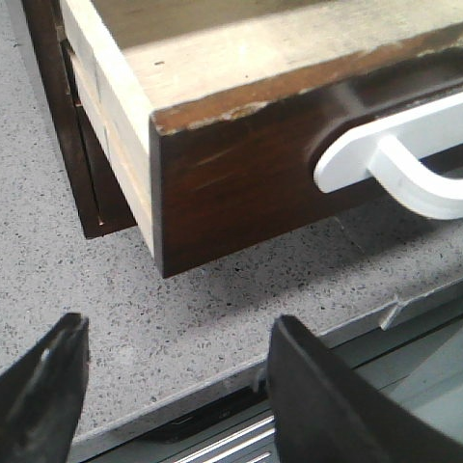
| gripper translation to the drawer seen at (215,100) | 10 mm right, then 55 mm up, then 31 mm forward |
